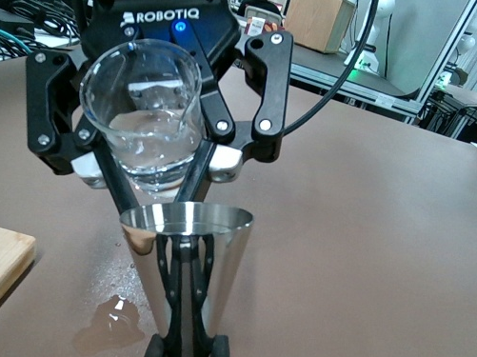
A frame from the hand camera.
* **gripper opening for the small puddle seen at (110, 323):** 4.2 centimetres
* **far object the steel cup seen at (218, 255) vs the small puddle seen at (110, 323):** The small puddle
